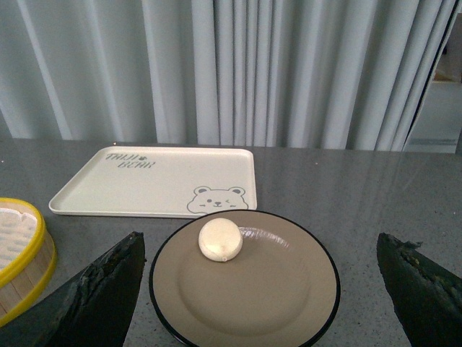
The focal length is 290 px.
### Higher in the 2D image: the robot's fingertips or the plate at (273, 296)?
The robot's fingertips

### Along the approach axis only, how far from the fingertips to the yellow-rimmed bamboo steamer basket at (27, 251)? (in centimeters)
18 cm

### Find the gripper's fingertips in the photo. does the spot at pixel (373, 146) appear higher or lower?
Higher

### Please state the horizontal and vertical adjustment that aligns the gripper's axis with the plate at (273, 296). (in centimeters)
Right: 4 cm, down: 23 cm

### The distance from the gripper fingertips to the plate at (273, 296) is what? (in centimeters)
28 cm

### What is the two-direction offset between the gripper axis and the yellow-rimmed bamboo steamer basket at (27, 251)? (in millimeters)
Left: 254 mm, down: 180 mm

